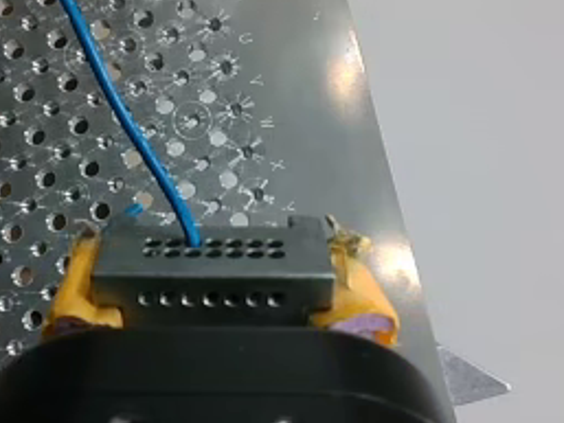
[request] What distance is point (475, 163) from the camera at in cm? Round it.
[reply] 34
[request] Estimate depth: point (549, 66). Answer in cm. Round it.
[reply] 35
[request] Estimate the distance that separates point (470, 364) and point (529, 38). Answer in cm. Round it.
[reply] 17
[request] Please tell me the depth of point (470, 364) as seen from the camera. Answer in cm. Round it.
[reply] 33
